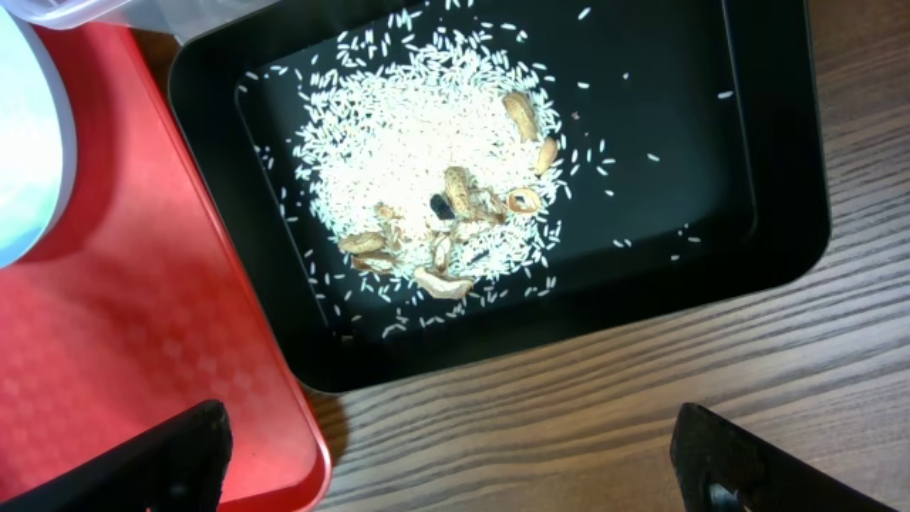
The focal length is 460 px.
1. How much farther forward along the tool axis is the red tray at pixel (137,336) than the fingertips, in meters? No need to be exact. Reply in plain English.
For the fingertips to be even with the red tray at pixel (137,336), the arm must advance 0.17 meters.
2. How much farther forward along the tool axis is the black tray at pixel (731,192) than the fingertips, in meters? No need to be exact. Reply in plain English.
For the fingertips to be even with the black tray at pixel (731,192), the arm must advance 0.16 meters.
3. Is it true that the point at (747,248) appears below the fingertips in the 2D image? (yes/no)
No.
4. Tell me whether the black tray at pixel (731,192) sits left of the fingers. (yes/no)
no
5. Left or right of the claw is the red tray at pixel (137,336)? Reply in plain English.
In the photo, the red tray at pixel (137,336) is found to the left of the gripper.
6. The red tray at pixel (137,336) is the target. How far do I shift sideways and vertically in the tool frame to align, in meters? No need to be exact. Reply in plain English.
The in-plane displacement from the gripper axis to the red tray at pixel (137,336) amounts to 0.20 meters left and 0.10 meters down.
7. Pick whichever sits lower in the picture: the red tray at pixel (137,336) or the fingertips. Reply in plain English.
In the picture, the fingertips appear lower than the red tray at pixel (137,336).
